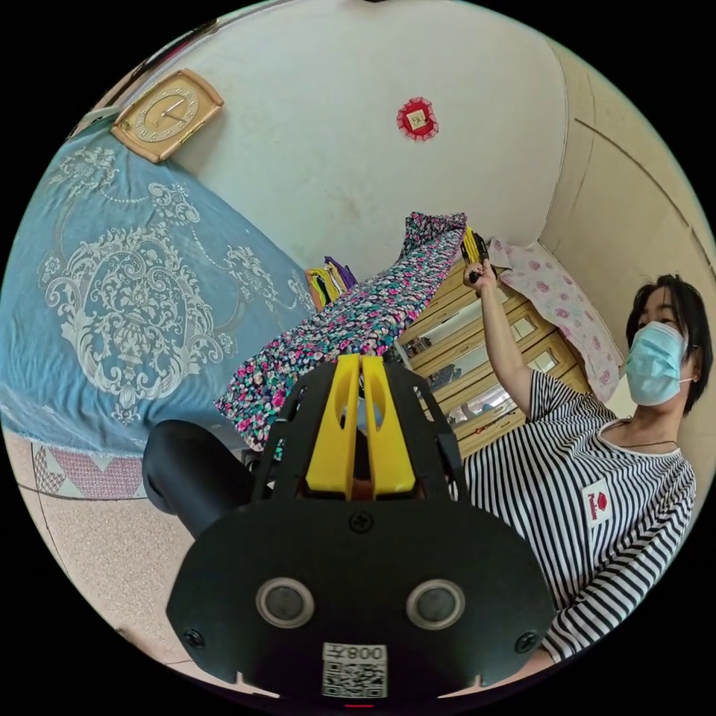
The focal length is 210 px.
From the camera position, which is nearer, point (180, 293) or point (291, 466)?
point (291, 466)

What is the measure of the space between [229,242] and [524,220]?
9.196ft

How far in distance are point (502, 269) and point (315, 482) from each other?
2.287 meters

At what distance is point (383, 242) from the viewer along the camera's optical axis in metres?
1.535

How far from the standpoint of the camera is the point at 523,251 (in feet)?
5.264

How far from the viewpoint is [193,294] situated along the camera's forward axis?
1.530ft

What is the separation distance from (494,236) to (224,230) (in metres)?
2.384

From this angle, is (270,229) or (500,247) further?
(500,247)

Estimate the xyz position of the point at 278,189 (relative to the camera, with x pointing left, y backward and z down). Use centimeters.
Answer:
(47.4, -90.1, -99.8)

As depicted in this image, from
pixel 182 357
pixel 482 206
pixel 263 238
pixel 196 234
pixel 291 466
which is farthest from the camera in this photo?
pixel 482 206

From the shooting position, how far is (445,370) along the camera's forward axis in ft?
6.170

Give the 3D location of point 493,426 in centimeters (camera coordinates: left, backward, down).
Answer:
(-140.5, -192.0, 67.3)

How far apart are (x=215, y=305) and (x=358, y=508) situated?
698 mm

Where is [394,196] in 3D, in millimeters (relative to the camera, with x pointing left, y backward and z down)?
(-237, -1197, -1175)

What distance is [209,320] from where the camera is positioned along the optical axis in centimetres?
49.4

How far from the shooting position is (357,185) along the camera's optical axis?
105.7 centimetres

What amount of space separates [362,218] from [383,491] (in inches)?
64.53

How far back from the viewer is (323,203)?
1099mm

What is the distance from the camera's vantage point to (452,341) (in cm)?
182.4

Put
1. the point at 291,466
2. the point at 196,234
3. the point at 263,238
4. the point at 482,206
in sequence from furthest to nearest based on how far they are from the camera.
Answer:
1. the point at 482,206
2. the point at 263,238
3. the point at 196,234
4. the point at 291,466

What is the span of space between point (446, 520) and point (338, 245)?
1673mm

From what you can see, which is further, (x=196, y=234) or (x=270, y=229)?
(x=270, y=229)

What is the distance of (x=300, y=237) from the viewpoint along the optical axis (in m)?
1.252
